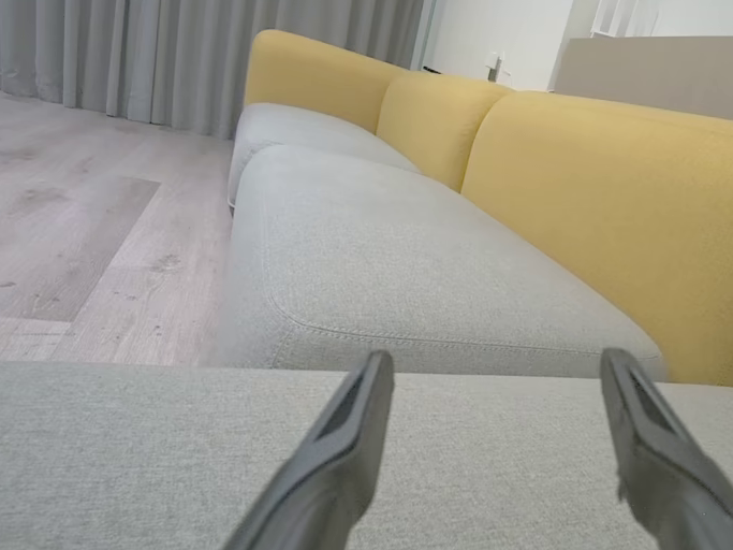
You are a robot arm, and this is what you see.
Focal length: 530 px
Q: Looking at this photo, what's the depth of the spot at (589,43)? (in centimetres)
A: About 162 centimetres.
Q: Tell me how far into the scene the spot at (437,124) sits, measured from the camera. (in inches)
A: About 73 inches.
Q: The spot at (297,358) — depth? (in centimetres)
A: About 54 centimetres.
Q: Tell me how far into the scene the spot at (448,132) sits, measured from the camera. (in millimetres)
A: About 1763 millimetres.
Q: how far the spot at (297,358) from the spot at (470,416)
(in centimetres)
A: About 24 centimetres.
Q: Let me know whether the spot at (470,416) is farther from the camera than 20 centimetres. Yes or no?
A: Yes.
